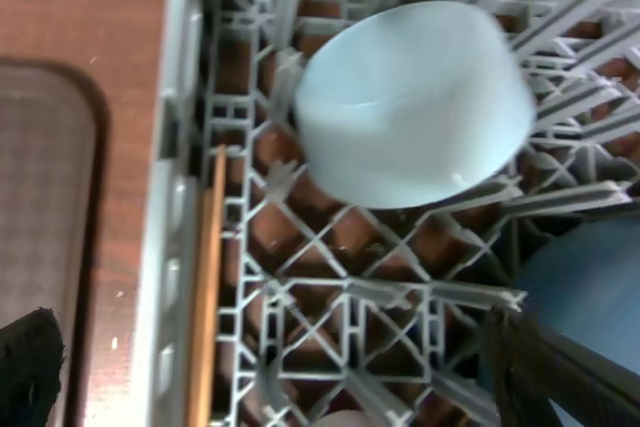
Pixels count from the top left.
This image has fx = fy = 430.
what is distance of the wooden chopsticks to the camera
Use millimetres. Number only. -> 247
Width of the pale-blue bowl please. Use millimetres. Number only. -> 104
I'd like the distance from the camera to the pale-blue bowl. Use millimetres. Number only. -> 179
